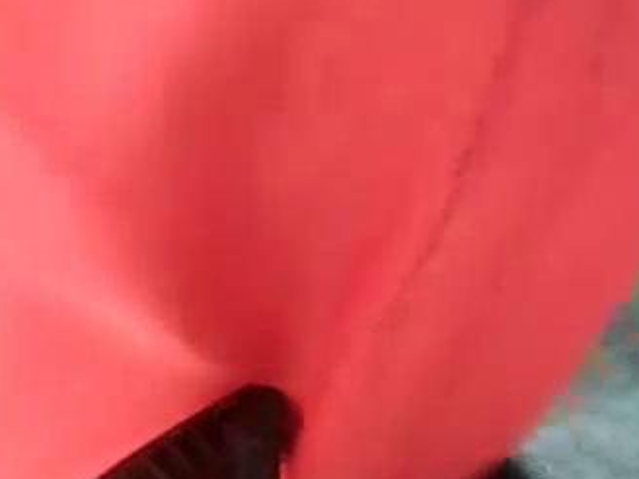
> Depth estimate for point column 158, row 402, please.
0.139 m
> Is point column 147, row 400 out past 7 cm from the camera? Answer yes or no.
Yes
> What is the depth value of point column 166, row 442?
0.116 m
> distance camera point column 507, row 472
0.113 m
